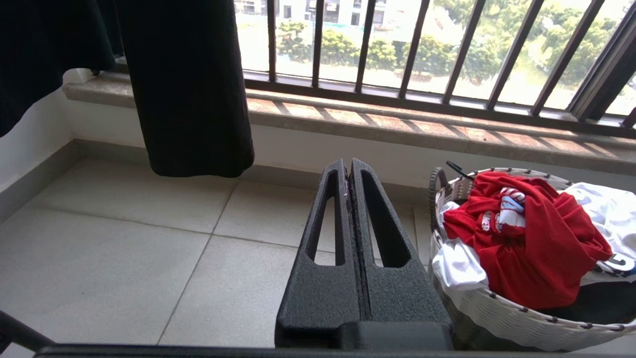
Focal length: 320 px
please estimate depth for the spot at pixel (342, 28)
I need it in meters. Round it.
0.87 meters

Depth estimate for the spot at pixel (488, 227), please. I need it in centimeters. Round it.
52 centimeters

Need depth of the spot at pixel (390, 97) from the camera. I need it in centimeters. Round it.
93 centimeters

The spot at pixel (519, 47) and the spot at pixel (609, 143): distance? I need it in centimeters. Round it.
39 centimeters

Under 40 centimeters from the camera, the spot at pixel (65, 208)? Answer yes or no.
no

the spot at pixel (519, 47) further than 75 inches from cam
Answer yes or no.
no

